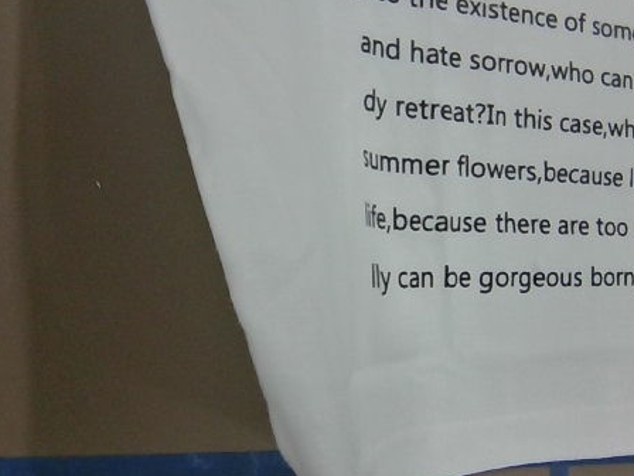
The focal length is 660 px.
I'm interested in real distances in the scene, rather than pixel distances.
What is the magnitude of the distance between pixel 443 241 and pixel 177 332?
0.100 m

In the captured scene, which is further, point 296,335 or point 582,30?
point 582,30

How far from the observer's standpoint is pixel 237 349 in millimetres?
232

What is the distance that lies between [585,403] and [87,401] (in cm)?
19.0

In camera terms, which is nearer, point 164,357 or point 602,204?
point 164,357

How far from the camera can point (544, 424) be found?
0.260 meters

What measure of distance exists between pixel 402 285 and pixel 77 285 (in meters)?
0.111

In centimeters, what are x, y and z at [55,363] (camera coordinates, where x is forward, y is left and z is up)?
(21.4, 8.5, -4.1)

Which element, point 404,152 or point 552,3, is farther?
point 552,3

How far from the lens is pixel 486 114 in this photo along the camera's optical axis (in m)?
0.246

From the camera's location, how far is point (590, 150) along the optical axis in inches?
10.33

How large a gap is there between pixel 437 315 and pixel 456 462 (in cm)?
5.6

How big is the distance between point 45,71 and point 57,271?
6.6 cm

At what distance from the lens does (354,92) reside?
228mm

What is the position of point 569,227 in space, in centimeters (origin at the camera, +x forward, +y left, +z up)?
(26.0, -9.9, 0.4)

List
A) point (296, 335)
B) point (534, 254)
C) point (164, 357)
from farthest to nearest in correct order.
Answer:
point (534, 254) > point (164, 357) > point (296, 335)

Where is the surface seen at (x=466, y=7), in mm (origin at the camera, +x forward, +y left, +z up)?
(243, -55, 85)

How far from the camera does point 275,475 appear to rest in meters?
0.236

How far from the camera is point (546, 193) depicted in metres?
0.256

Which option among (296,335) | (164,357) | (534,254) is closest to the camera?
(296,335)

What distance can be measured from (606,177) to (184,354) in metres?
0.178

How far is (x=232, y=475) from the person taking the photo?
0.231 metres

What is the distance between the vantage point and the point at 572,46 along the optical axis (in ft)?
0.847
